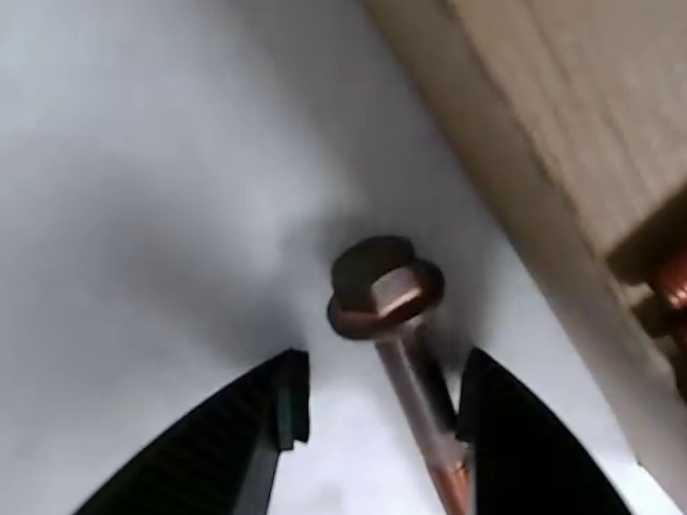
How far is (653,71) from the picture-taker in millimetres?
115

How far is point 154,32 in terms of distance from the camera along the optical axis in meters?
0.11

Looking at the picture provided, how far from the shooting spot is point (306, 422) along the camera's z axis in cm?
12.2

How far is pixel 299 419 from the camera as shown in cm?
12.0

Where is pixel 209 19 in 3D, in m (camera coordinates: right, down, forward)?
(-0.023, -0.041, 0.110)

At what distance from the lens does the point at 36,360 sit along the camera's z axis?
126 millimetres

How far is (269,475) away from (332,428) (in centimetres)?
2.9

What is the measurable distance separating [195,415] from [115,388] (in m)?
0.03

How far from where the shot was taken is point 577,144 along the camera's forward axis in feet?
0.39

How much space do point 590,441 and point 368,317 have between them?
0.232ft

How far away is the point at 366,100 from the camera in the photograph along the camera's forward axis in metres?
0.12

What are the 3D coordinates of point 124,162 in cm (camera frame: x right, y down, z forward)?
(-4.0, -1.8, 11.5)

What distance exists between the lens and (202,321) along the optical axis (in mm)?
127

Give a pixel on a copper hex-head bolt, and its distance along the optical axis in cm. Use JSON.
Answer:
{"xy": [384, 292], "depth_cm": 11.1}

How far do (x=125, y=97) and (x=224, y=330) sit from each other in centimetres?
4.8

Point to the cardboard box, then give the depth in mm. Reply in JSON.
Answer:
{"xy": [560, 119], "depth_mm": 116}
